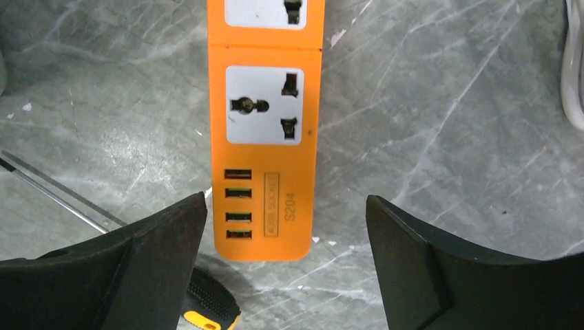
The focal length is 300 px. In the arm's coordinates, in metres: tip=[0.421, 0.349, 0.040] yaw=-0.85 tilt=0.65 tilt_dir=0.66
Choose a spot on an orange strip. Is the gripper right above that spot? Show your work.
Orange strip: at (265, 137)
Where the gripper would land: (285, 201)
Gap right in the picture ~ -0.010 m
Gap up in the picture ~ 0.033 m
Picture right, in the arm's axes = (cos(yaw), sin(yaw)) = (cos(-0.85), sin(-0.85)) = (0.660, -0.751)
Picture up, in the arm's axes = (-sin(yaw), cos(yaw)) = (0.751, 0.660)
Move = gap right * picture right + gap up * picture up = -0.010 * (0.660, -0.751) + 0.033 * (0.751, 0.660) = (0.018, 0.029) m
Target = tip + move = (0.421, 0.349) + (0.018, 0.029) = (0.439, 0.378) m
Length of the move = sqrt(0.018**2 + 0.029**2) = 0.034 m
Lined up (within 0.02 m)? 0.034 >= 0.02, so no
